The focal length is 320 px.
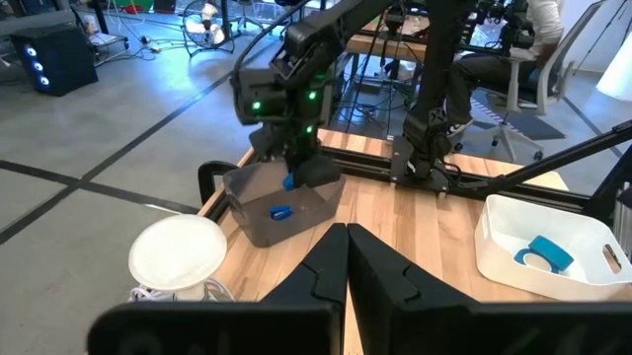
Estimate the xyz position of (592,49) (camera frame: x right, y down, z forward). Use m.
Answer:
(3.463, -1.649, 3.984)

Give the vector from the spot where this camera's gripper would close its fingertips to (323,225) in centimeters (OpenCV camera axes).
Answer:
(0.0, 6.5, 49.2)

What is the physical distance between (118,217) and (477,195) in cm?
174.3

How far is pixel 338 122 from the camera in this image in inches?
102.34

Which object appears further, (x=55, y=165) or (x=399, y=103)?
(x=399, y=103)

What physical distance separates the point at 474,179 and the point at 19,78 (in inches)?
154.45

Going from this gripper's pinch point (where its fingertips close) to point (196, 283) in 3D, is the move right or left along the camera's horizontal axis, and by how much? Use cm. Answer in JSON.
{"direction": "left", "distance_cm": 12.6}

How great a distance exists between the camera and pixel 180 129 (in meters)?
2.467

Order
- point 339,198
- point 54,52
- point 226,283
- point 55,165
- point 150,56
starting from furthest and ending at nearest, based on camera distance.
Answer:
point 150,56
point 54,52
point 55,165
point 339,198
point 226,283

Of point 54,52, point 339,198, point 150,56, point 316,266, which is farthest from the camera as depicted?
point 150,56

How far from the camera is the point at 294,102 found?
0.469m

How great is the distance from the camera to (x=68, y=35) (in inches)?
106.54

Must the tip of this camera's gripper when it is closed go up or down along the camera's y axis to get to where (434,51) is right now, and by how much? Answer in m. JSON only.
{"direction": "up", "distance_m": 0.239}

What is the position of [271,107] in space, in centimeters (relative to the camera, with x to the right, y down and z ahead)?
(-6.6, -10.2, 44.8)

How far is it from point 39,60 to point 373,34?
267.2cm

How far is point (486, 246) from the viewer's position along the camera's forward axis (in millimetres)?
514

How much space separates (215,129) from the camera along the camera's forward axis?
250.3cm

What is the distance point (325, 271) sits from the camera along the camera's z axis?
7.0cm

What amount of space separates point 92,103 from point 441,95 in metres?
3.083

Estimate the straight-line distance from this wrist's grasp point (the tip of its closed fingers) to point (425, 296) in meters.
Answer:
0.051

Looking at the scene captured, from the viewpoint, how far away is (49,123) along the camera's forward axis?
2.411 meters

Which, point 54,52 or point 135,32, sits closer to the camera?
point 54,52

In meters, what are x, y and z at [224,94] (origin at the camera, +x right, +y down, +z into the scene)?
(-0.891, -0.825, 3.045)

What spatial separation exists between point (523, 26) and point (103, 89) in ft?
10.862

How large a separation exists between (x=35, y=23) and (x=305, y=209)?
350.0 cm

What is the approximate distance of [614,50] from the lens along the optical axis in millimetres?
3885

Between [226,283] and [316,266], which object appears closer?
[316,266]
